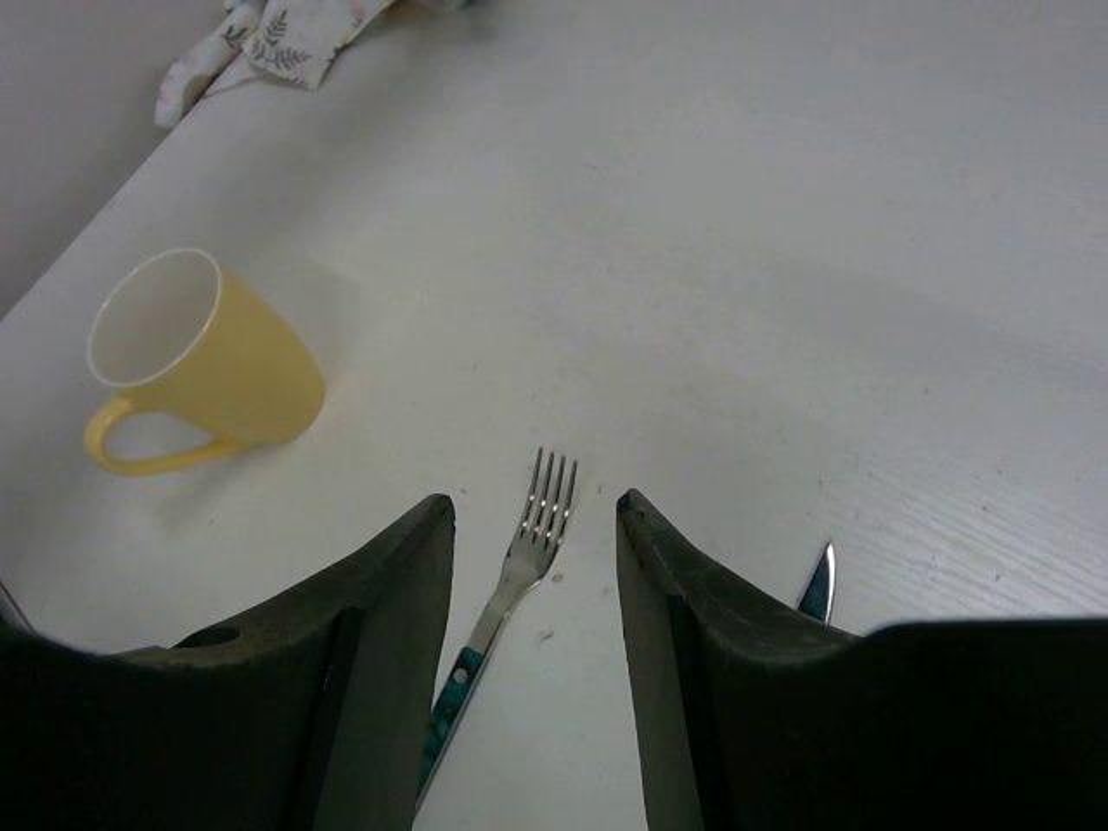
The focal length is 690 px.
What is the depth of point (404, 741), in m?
0.10
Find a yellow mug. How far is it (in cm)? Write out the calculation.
Location: (260, 380)
Edges: (162, 252), (215, 457)
Size in pixels = √((215 − 162)² + (457 − 252)²) = 212 px
Actual size ≈ 11.4 cm
Depth = focal length × actual size ÷ size in pixels = 690 × 11.4 ÷ 212 = 37.1 cm
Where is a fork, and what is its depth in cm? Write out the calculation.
Location: (537, 541)
Edges: (449, 743), (565, 458)
Size in pixels = √((565 − 449)² + (743 − 458)²) = 308 px
Actual size ≈ 14.1 cm
Depth = focal length × actual size ÷ size in pixels = 690 × 14.1 ÷ 308 = 31.6 cm
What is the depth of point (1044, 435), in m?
0.28
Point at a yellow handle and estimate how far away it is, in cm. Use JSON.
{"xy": [122, 405], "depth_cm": 32.9}
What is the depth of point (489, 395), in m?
0.37
